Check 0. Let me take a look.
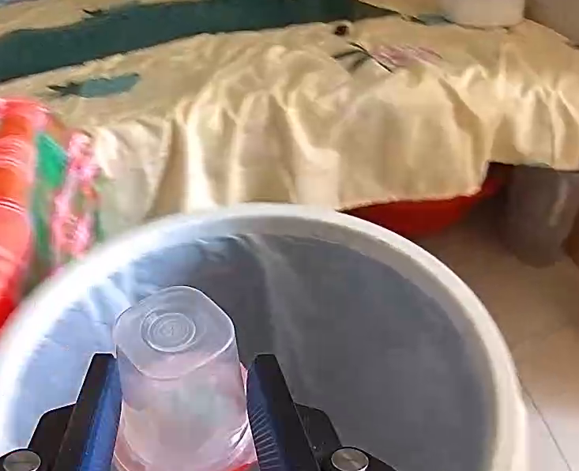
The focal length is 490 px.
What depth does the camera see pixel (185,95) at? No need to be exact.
About 0.60m.
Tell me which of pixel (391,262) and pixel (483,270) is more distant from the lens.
Pixel (483,270).
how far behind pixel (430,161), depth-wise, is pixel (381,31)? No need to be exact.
About 0.17m.
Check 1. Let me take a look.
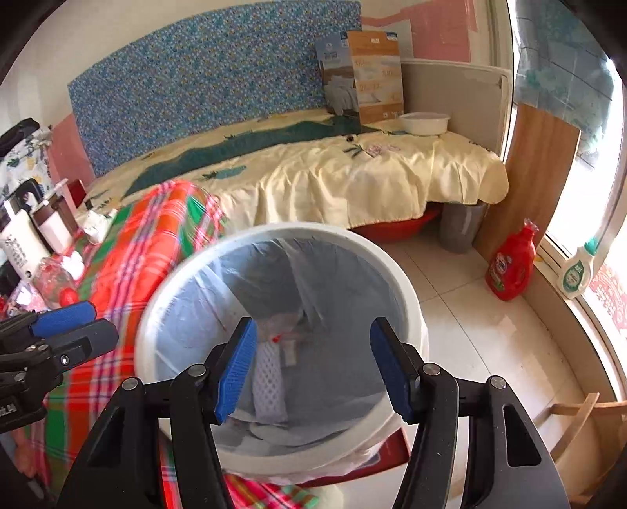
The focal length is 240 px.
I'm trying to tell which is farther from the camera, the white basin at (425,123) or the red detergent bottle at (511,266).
The white basin.
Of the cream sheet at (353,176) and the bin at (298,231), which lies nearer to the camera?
The bin.
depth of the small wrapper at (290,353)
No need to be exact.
About 0.30m.
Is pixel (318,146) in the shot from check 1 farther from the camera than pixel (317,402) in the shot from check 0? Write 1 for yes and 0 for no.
1
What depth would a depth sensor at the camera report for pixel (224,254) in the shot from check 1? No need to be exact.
About 0.26m.
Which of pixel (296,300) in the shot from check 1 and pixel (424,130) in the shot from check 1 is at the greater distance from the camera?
Pixel (424,130) in the shot from check 1.
